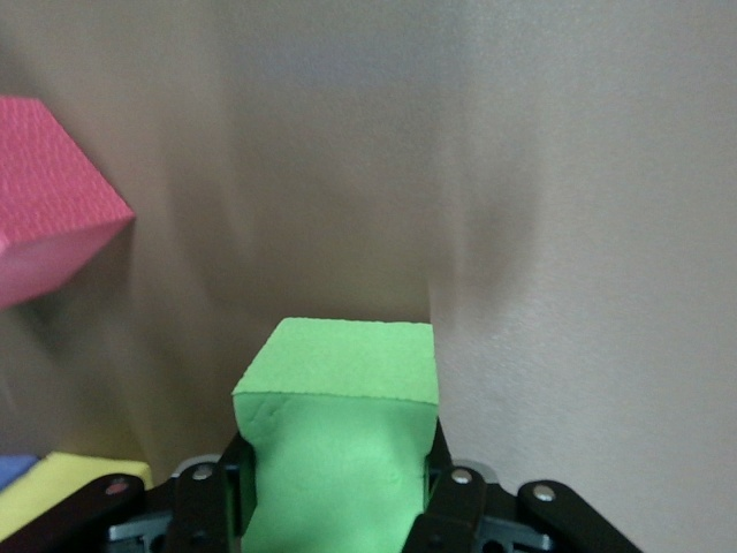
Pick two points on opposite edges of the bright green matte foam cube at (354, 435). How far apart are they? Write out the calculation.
True size ≈ 5.6 cm
Edges: (243, 435), (433, 435)
Apparent size = 433 - 243 = 190 px
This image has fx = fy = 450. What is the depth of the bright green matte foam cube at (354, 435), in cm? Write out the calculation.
Distance from the camera = focal length · true size / apparent size = 450 · 5.6 / 190 = 13.3 cm
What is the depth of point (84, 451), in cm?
23.9
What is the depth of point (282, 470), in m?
0.13
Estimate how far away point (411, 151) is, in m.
0.17
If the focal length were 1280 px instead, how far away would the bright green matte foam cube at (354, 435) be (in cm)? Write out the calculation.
Distance from the camera = focal length · true size / apparent size = 1280 · 5.6 / 190 = 37.7 cm
